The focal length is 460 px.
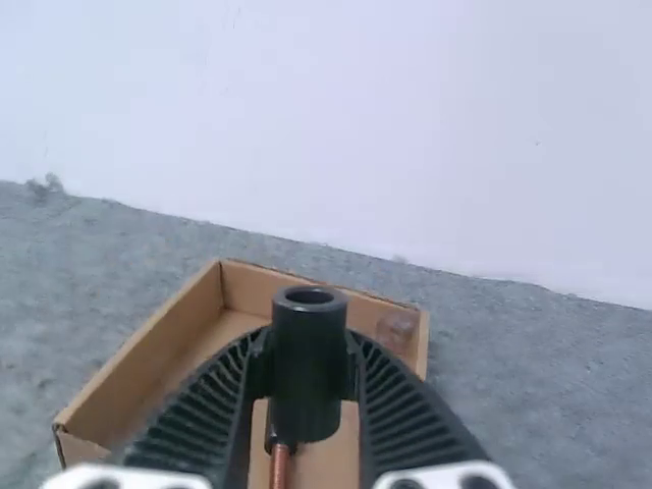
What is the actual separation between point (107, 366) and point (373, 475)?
0.19 m

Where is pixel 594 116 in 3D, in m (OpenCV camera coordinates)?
(0.196, -0.097, 0.349)

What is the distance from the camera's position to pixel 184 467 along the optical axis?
0.249 ft

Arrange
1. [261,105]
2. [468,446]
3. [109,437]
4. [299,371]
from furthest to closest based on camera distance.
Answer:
1. [261,105]
2. [109,437]
3. [299,371]
4. [468,446]

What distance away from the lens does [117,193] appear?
0.46 metres

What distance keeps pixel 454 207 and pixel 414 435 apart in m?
0.34

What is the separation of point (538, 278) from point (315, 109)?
25.2 cm

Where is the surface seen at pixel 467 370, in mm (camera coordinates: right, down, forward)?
(89, 85, 312)

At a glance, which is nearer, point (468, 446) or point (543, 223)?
point (468, 446)

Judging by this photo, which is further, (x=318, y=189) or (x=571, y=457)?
(x=318, y=189)

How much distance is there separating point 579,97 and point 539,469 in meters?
0.26

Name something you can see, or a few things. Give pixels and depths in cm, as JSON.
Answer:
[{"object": "sleeve", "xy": [307, 368], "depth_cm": 11.2}]

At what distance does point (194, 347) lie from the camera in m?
0.31

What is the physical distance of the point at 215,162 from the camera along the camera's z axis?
425 millimetres

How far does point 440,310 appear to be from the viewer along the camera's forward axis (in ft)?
1.20

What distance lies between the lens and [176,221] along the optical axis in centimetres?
44.7

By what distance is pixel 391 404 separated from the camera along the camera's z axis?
0.09 m

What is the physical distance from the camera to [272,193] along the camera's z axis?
42.9cm
